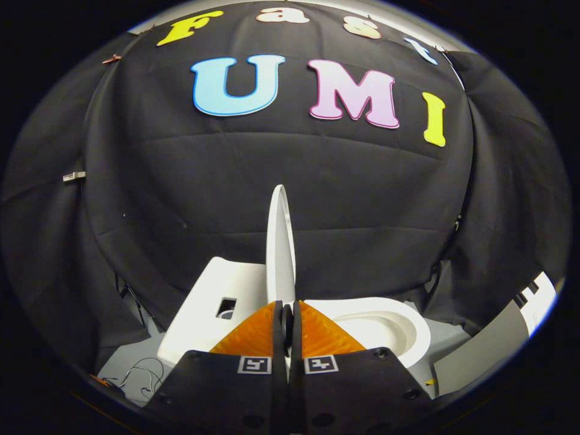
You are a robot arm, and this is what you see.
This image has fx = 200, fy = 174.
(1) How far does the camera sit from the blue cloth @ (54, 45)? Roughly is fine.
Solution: I can't find the blue cloth in this picture.
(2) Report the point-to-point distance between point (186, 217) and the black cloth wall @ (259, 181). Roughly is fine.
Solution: The distance from point (186, 217) to the black cloth wall @ (259, 181) is 29 cm.
